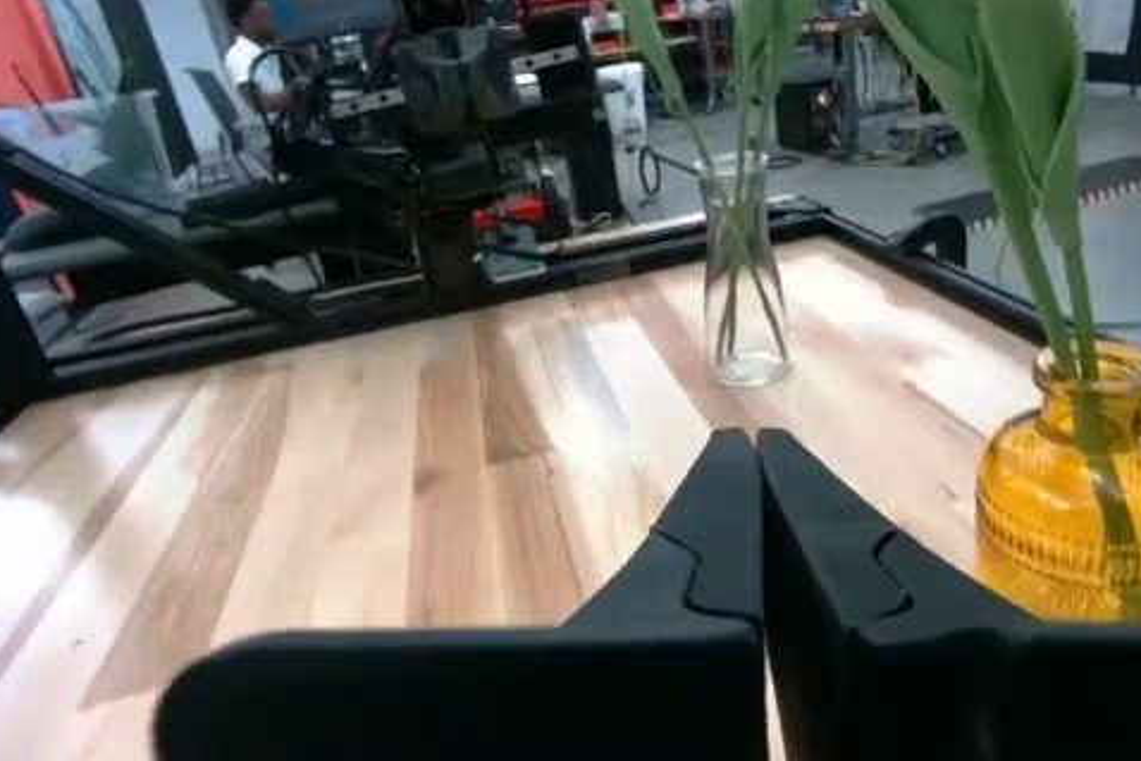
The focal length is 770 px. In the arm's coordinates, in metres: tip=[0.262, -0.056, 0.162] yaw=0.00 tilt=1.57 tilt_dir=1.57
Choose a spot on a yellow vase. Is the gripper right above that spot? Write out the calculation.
Yellow vase: at (1046, 561)
Going straight down, the gripper lands: below the picture
Gap right in the picture ≈ 0.082 m
Gap up in the picture ≈ 0.087 m
Picture right, in the arm's axes = (cos(yaw), sin(yaw)) = (cos(0.00), sin(0.00)) = (1.000, 0.000)
Picture up, in the arm's axes = (-sin(yaw), cos(yaw)) = (0.000, 1.000)
Move = gap right * picture right + gap up * picture up = 0.082 * (1.000, 0.000) + 0.087 * (0.000, 1.000) = (0.082, 0.087) m
Target = tip + move = (0.262, -0.056) + (0.082, 0.087) = (0.344, 0.031) m
Length of the move = sqrt(0.082^2 + 0.087^2) = 0.120 m
Lined up (within 0.02 m)? 0.120 >= 0.02, so no
